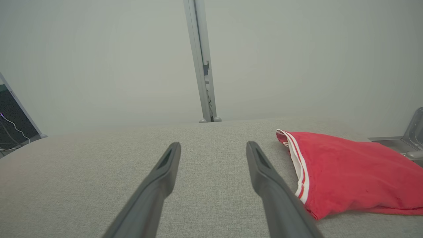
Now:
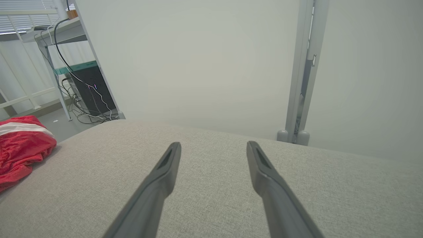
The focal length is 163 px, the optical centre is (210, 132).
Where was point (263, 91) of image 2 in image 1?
[180, 91]
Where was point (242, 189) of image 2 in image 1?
[158, 150]
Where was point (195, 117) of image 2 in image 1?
[128, 123]
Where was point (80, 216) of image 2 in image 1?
[33, 199]
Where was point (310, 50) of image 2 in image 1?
[203, 56]
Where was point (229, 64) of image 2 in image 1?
[147, 73]
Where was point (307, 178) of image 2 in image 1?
[199, 135]
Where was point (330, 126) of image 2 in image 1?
[231, 109]
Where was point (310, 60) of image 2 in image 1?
[206, 65]
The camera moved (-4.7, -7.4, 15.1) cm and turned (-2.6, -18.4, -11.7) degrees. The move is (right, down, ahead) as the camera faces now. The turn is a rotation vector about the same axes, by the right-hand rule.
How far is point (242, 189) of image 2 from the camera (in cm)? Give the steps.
Match in image 1: (158, 150)
Lens distortion: small
Without the rotation = (158, 150) rotated by (2.6, 18.4, 11.7) degrees = (210, 137)
Parallax in y = 137 − 189 = -52 px
Pixels from centre = 137 − 132 = 5 px
Depth = (focal length × move down − pixels from centre × move ahead) ÷ parallax = (163 × (-7.4) − 5 × 15.1) ÷ (-52) = (-1206.2 − 75.5) ÷ (-52) = -1281.7 ÷ (-52) = 24.6 cm
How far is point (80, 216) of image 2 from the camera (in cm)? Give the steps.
Match in image 1: (33, 199)
Lens distortion: too large to triangulate
Estimated depth ≈ 23.5 cm
